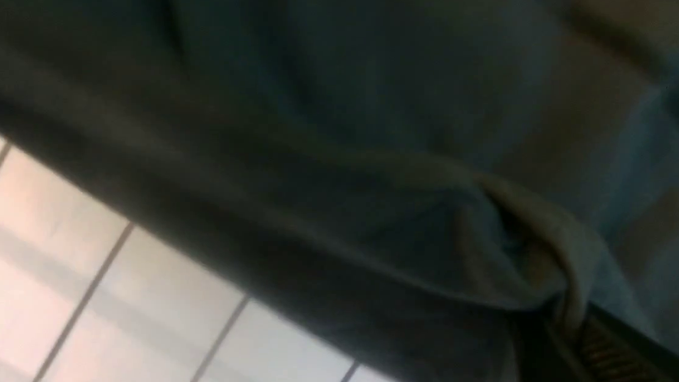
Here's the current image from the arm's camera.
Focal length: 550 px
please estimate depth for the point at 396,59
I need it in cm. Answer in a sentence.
The camera is separated from the point at 396,59 by 18.1 cm.
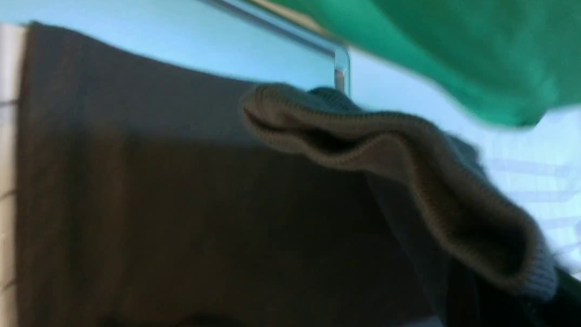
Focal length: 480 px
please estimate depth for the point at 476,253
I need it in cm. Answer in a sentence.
The camera is separated from the point at 476,253 by 8.6 cm.
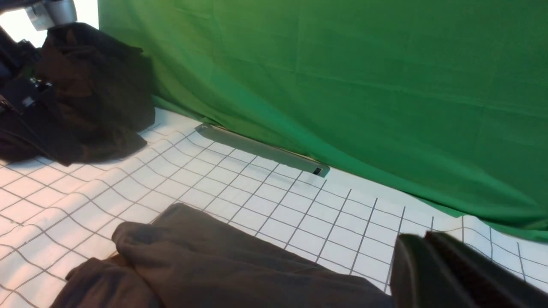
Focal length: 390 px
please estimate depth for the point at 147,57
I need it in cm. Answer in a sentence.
The camera is separated from the point at 147,57 by 80.9 cm.
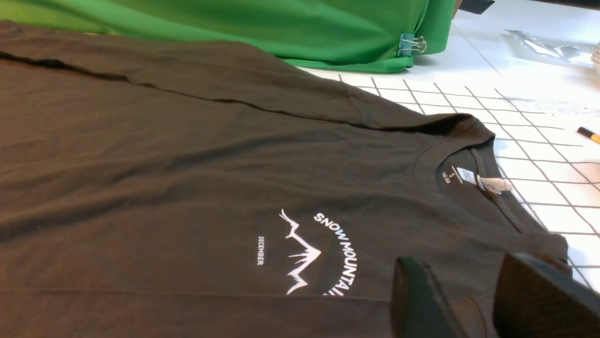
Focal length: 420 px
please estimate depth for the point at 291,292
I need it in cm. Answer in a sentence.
The camera is separated from the point at 291,292 by 27.1 cm.
